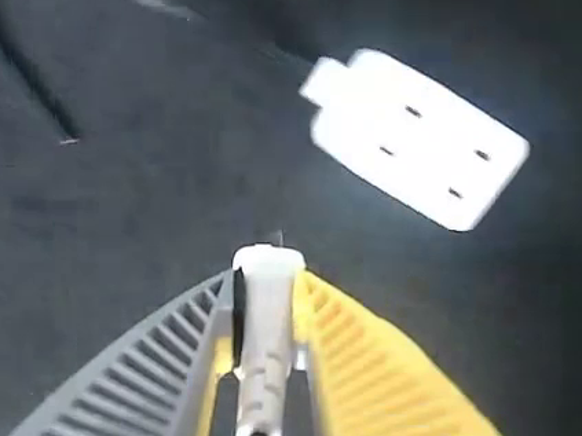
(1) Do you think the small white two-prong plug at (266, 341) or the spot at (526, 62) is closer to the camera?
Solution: small white two-prong plug at (266, 341)
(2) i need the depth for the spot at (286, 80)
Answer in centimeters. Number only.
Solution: 17.7
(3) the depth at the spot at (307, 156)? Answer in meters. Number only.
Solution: 0.183
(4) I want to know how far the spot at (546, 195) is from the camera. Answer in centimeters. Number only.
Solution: 18.2
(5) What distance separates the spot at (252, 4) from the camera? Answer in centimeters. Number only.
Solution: 17.1
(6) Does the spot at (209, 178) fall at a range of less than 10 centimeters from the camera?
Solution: No
